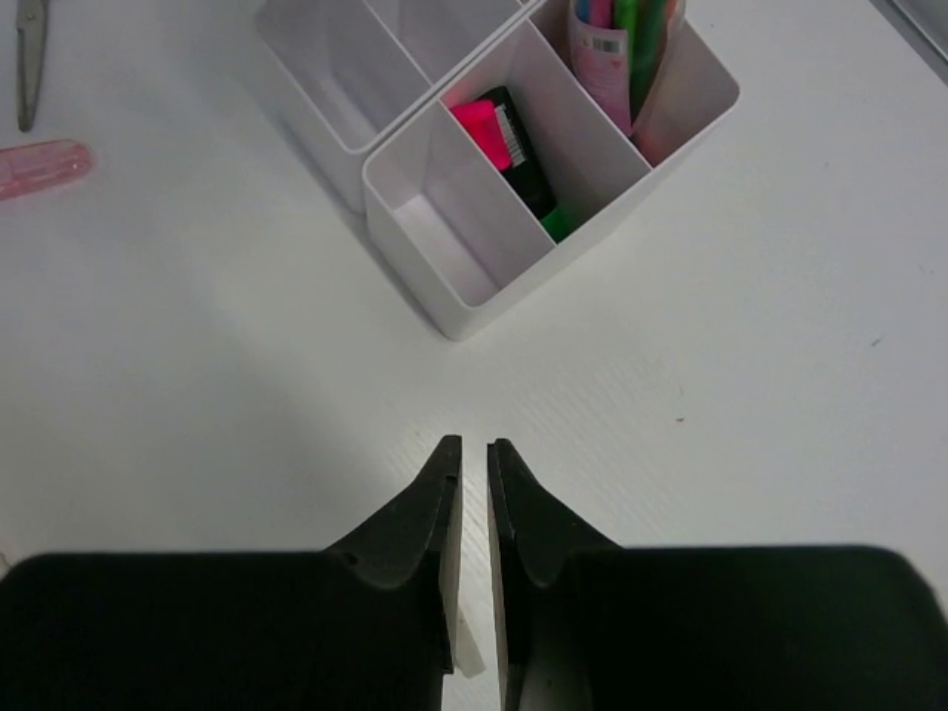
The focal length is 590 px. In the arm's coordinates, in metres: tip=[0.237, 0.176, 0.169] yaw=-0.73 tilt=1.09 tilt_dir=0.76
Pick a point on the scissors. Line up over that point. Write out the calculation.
Scissors: pixel (31, 45)
Where the gripper would land: (426, 474)
Error right in the image ≈ -0.235 m
Error up in the image ≈ 0.246 m
Image right, in the arm's axes = (cos(yaw), sin(yaw)) = (cos(-0.73), sin(-0.73)) = (0.745, -0.667)
Image up, in the arm's axes = (-sin(yaw), cos(yaw)) = (0.667, 0.745)
Move = error right × image right + error up × image up = -0.235 × (0.745, -0.667) + 0.246 × (0.667, 0.745) = (-0.011, 0.340) m
Target = tip + move = (0.237, 0.176) + (-0.011, 0.340) = (0.226, 0.516) m
Length of the move = √((-0.011)² + 0.340²) = 0.340 m
Lined up before the move (within 0.02 m)? 0.340 ≥ 0.02, so no
